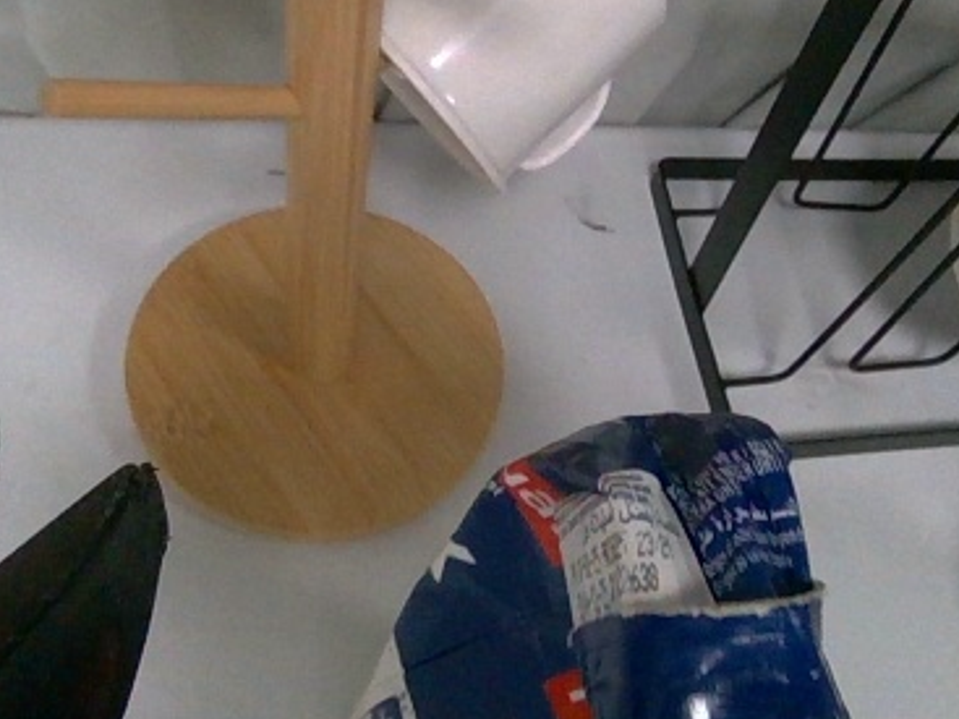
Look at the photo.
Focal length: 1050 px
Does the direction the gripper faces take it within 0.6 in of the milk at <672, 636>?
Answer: No
